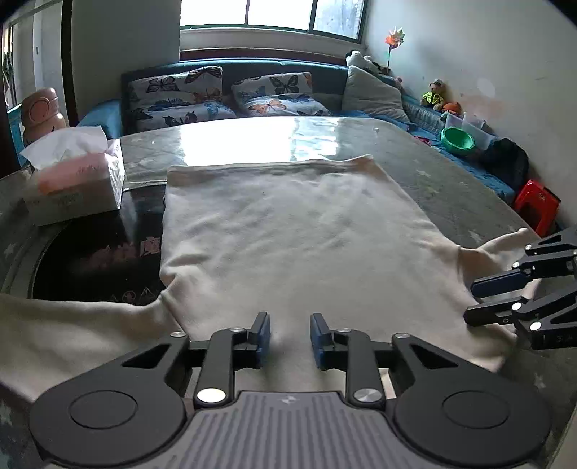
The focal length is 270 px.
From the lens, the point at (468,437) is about 0.036 m away.
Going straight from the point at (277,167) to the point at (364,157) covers 0.130 m.
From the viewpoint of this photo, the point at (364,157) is 0.360 m away.
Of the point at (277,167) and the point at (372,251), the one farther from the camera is the point at (277,167).
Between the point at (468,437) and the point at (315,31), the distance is 3.151 m.
